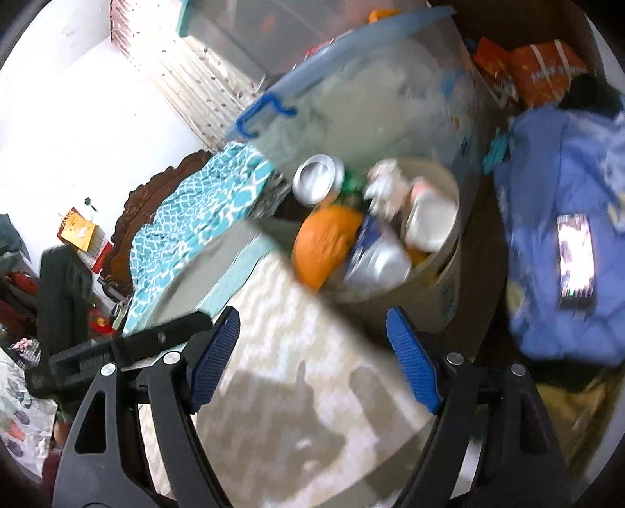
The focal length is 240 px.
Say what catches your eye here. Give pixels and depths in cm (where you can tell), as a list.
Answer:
- lit phone [576, 262]
- crumpled paper wad [384, 184]: 24.1 cm
- orange wrapper [324, 242]: 23.0 cm
- pink cup [430, 219]: 20.9 cm
- round beige bin [449, 274]: 22.5 cm
- green can [318, 184]: 25.9 cm

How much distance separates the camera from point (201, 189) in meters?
1.886

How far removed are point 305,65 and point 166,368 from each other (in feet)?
0.989

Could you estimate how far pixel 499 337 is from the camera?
0.863 feet

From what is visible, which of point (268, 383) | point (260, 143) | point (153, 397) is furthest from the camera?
point (260, 143)

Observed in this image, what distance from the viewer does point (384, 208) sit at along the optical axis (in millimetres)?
249

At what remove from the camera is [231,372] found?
0.710 ft

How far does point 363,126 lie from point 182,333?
311 mm

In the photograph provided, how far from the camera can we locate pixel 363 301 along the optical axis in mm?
198

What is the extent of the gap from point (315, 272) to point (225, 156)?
156.7cm

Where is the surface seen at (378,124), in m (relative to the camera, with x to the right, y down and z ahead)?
(0.087, -0.166, 0.275)

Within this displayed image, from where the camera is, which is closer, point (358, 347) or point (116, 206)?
point (358, 347)

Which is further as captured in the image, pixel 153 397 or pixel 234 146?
pixel 234 146

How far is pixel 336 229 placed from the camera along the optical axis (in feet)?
0.761

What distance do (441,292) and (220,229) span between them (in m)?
0.553

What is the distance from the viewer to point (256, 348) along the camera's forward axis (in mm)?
218

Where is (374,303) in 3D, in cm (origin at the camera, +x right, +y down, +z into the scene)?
(5.3, 4.4, 19.9)

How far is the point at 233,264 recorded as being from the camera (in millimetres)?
395
